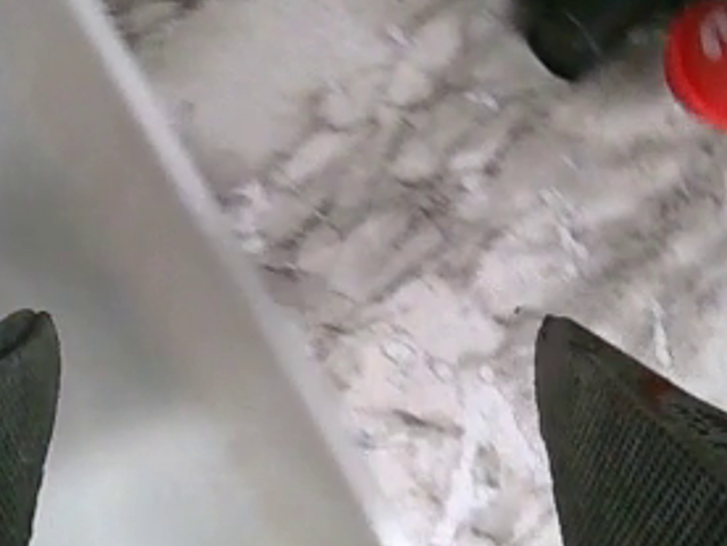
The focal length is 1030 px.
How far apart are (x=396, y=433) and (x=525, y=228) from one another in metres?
0.071

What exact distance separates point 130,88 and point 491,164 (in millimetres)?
126

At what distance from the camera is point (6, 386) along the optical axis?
0.404 feet

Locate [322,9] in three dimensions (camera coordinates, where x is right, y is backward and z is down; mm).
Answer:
(-12, -297, -77)

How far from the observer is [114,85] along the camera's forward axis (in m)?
0.207

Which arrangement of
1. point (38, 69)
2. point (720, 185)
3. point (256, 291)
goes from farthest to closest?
point (720, 185)
point (38, 69)
point (256, 291)

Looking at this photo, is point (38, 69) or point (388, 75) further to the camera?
point (388, 75)

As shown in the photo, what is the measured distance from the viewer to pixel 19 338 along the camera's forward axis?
130 millimetres

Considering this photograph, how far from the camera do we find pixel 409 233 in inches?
11.29

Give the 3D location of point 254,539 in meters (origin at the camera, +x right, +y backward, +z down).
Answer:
(-0.027, -0.251, 0.064)

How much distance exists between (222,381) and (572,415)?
0.118m

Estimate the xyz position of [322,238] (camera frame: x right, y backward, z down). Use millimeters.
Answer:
(-11, -279, -9)

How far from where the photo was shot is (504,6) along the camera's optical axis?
0.315 metres

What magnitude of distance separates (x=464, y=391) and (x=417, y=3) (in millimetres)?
116

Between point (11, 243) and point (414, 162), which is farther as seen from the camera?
point (414, 162)

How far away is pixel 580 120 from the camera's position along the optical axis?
31.1 centimetres

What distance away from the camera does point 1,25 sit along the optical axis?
0.249 metres

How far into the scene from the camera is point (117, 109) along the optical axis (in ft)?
0.696

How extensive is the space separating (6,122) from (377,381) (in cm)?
11.7

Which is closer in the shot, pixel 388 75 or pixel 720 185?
pixel 388 75

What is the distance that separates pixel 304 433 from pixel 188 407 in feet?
0.189

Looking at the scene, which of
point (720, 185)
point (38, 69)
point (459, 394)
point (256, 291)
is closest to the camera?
point (256, 291)

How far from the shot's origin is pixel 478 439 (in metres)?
0.277
